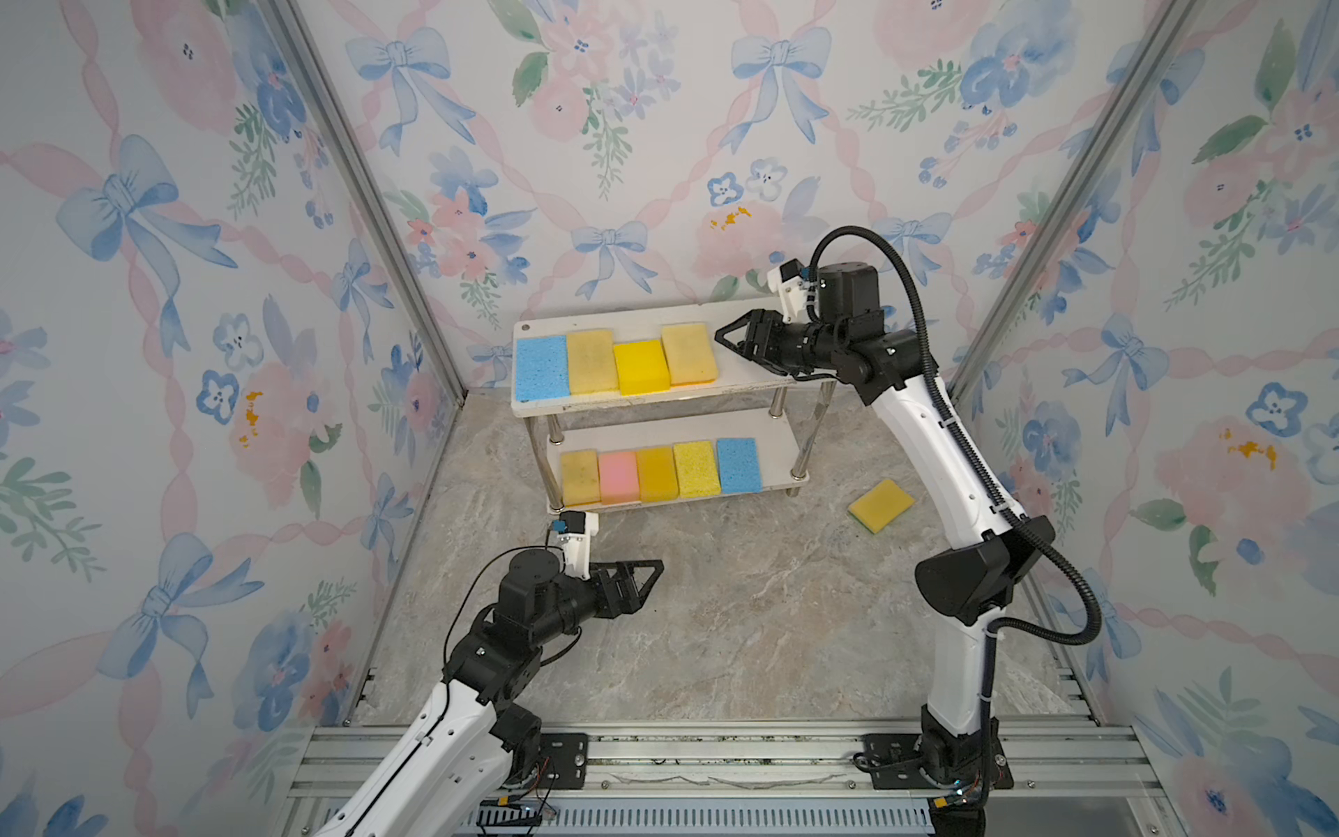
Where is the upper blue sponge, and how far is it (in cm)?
(738, 457), 101.5 cm
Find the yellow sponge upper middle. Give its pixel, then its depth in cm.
(580, 470), 98.5 cm
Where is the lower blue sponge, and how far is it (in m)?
(542, 362), 0.766 m
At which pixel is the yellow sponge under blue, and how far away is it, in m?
(591, 354), 0.768 m
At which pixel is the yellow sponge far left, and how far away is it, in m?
(657, 478), 0.970 m
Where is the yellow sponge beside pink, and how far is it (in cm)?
(697, 475), 98.6 cm
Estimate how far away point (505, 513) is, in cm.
102.4
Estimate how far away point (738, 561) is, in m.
0.964
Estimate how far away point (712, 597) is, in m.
0.914
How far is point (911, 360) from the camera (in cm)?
56.0
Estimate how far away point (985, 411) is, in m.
1.180
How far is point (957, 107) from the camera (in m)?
0.813
